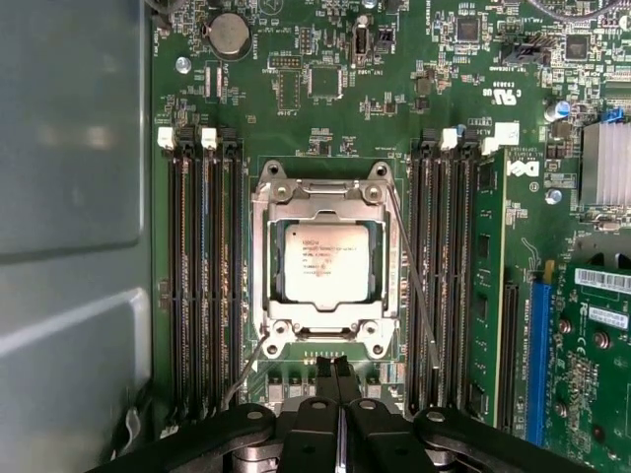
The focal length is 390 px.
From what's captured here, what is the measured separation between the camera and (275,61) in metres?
0.202

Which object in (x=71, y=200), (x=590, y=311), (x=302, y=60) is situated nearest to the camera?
(x=71, y=200)

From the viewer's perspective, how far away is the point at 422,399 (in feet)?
0.687

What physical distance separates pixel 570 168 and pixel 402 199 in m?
0.093

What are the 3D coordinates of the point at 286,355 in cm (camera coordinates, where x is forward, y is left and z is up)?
(21.0, 1.5, -6.0)

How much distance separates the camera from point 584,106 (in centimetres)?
20.8

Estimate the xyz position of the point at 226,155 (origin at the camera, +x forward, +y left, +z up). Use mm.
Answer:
(195, 43, 44)

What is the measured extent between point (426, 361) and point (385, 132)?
0.124 metres

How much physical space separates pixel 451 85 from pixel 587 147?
7.9 centimetres

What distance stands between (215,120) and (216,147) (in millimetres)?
21

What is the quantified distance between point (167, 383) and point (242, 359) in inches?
1.68

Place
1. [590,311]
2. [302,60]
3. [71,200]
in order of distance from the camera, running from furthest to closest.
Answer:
[302,60] → [590,311] → [71,200]

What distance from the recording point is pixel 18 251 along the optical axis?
0.365 feet

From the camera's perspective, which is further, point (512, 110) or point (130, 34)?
point (512, 110)

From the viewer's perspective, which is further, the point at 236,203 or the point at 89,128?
the point at 236,203

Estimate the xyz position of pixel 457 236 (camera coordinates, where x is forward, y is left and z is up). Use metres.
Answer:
(0.205, -0.076, 0.004)

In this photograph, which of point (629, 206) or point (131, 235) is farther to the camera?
point (629, 206)

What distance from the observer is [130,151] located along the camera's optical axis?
18.6 centimetres

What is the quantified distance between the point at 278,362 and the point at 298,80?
0.149m

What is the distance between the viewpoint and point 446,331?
8.21 inches

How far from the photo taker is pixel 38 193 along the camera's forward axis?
12.0cm

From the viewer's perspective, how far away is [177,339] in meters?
0.205

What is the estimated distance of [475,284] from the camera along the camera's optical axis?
0.663ft
